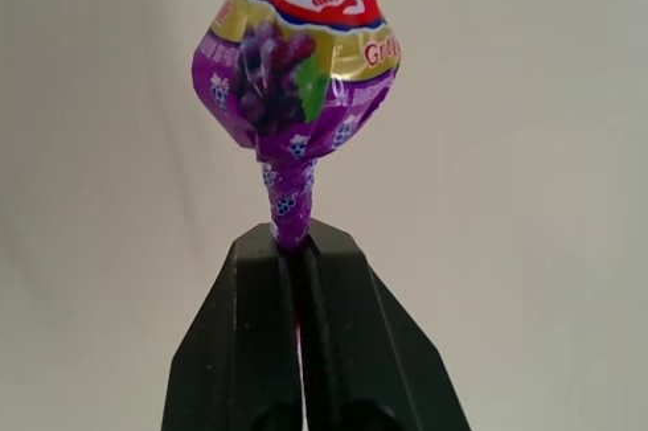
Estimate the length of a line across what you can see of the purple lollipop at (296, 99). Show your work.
Physical span: about 2.7 cm
Endpoints: (200, 43), (354, 133)
Apparent span = sqrt((354 - 200)^2 + (133 - 43)^2) = 178 px
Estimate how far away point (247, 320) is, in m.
0.069
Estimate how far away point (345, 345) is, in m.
0.064
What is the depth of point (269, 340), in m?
0.066
